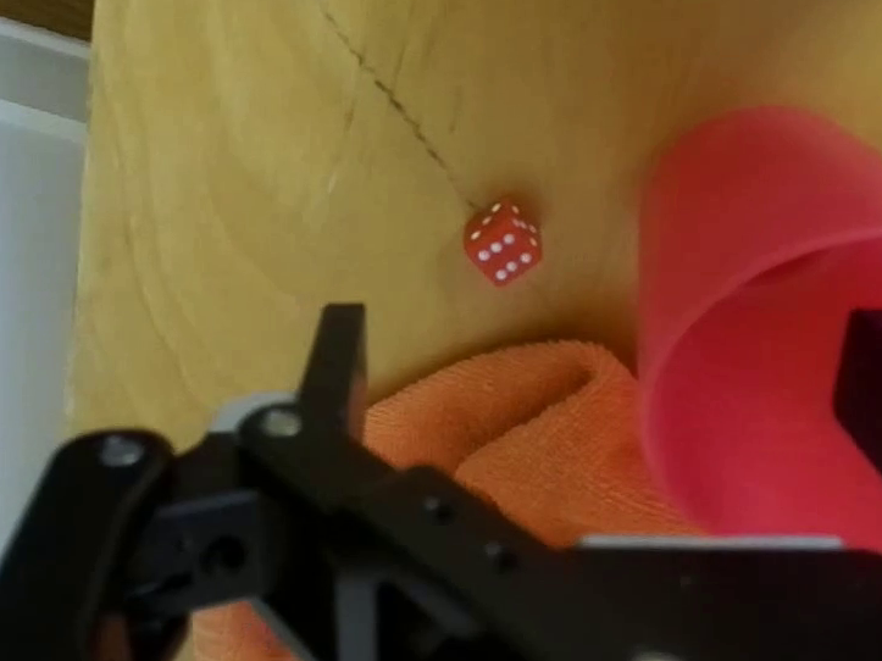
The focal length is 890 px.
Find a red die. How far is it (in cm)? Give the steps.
Pixel: (503, 244)
Opposite edges: (481, 209), (524, 274)
Apparent span = √((524 - 481)² + (274 - 209)²) = 78 px
Real span ≈ 2.0 cm
Distance = focal length × real span / apparent span = 890 × 2.0 / 78 = 22.8 cm
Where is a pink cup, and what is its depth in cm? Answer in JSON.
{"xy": [767, 181], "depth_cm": 17.4}
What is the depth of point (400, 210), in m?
0.242
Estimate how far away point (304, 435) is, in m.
0.113
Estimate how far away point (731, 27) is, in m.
0.212
